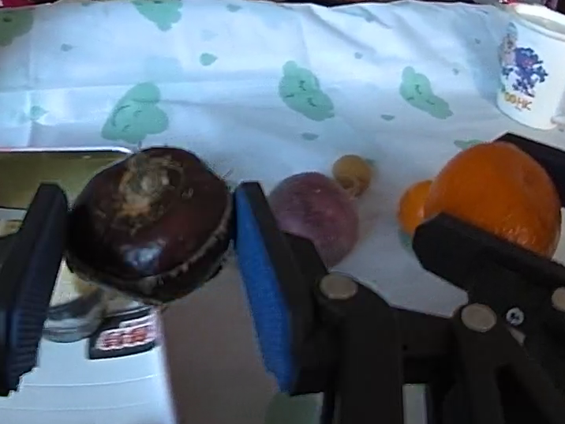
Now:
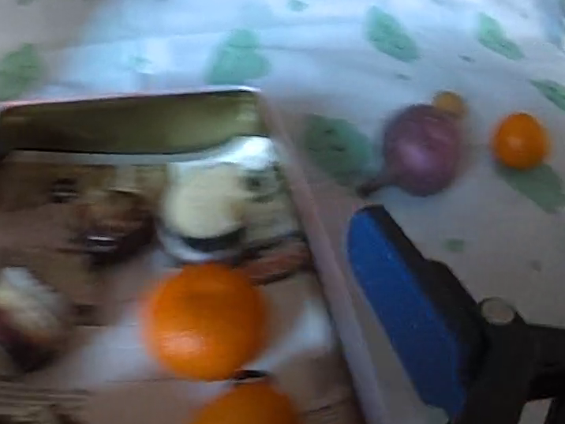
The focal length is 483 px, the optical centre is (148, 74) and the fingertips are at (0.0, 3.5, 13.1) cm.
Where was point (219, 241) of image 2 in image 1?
[79, 306]
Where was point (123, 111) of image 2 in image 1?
out of view
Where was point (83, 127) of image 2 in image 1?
out of view
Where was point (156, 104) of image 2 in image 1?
[30, 160]
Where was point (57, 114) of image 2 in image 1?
out of view
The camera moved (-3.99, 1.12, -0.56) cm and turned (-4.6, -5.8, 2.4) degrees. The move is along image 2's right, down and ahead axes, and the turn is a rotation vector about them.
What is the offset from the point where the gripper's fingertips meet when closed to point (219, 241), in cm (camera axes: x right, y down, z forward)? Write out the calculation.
Match in image 1: (79, 306)
Lens distortion: too large to triangulate
Depth by eye ≈ 18.5 cm
Right of the camera ≈ 2.9 cm
Down from the camera ≈ 6.7 cm
Offset = (right, down, depth) − fingertips = (2.9, 6.7, 18.5) − (0.0, 3.5, 13.1) = (2.9, 3.2, 5.4) cm
If I closed now, would that point be between the fingertips? no
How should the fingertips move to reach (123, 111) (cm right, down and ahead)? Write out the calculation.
Match in image 1: out of view, so can't triangulate
Depth by eye ≈ 26.4 cm
Right of the camera = (x − centre x) × depth / focal length = (123 − 148) × 26.4 / 483 = -1.4 cm
Down from the camera = (y − centre y) × depth / focal length = (111 − 74) × 26.4 / 483 = 2.0 cm
Offset = (right, down, depth) − fingertips = (-1.4, 2.0, 26.4) − (0.0, 3.5, 13.1) = (-1.4, -1.5, 13.3) cm
If I closed now, would that point be between the fingertips? no
